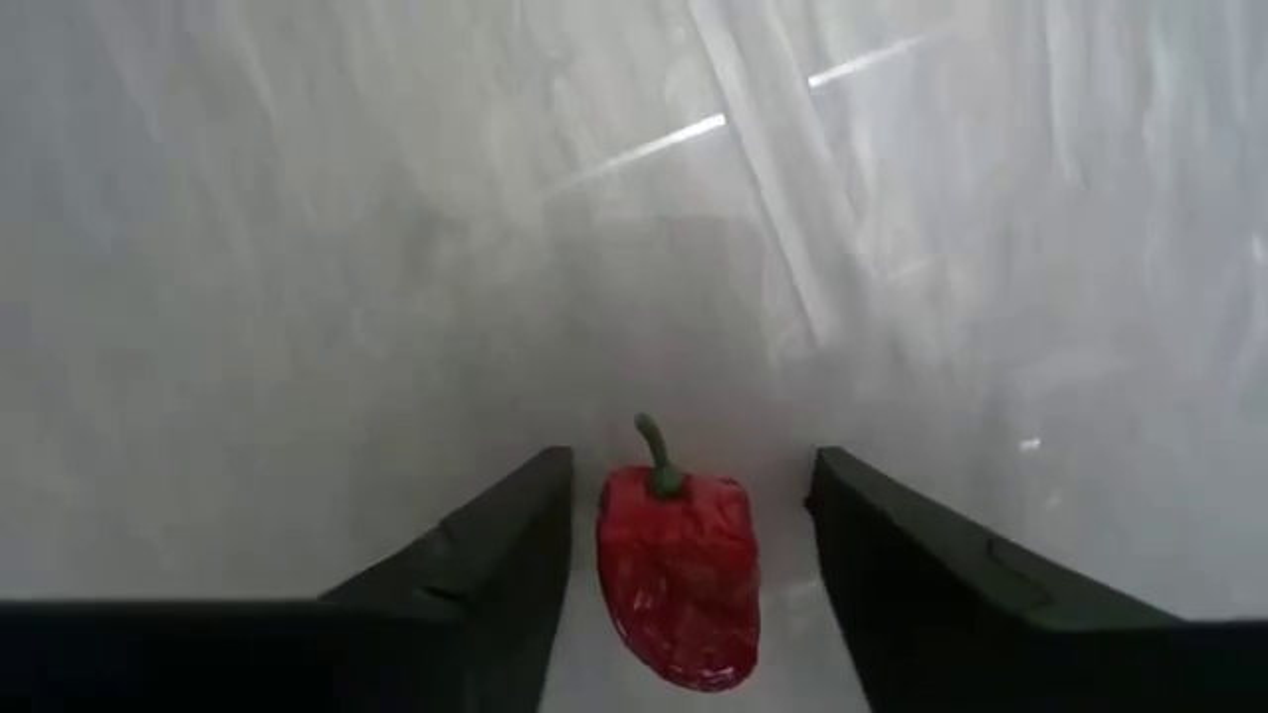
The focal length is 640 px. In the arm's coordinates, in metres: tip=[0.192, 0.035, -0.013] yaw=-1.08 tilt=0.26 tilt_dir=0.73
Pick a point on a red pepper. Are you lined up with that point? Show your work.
Red pepper: pixel (678, 577)
Where the gripper would land: (697, 468)
Gap right in the image ≈ -0.003 m
Gap up in the image ≈ -0.012 m
Image right, in the arm's axes = (cos(yaw), sin(yaw)) = (cos(-1.08), sin(-1.08)) = (0.471, -0.882)
Image up, in the arm's axes = (-sin(yaw), cos(yaw)) = (0.882, 0.471)
Move = gap right × image right + gap up × image up = -0.003 × (0.471, -0.882) + (-0.012) × (0.882, 0.471) = (-0.012, -0.003) m
Goal = tip + move = (0.192, 0.035) + (-0.012, -0.003) = (0.180, 0.032) m
Length of the move = √((-0.012)² + (-0.003)²) = 0.012 m
Lined up (within 0.02 m)? 0.012 < 0.02, so yes
